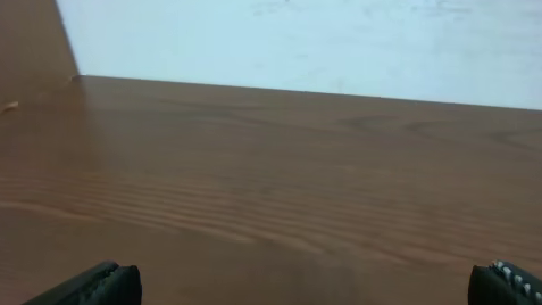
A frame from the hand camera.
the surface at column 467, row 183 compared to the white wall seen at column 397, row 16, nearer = The surface at column 467, row 183
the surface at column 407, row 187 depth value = 394 millimeters
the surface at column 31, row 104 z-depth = 631 millimeters
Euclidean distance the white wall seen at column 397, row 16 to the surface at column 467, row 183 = 276 millimeters
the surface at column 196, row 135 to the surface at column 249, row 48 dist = 193 millimeters
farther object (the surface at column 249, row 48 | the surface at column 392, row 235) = The surface at column 249, row 48
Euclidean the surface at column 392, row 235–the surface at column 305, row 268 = 91 millimeters
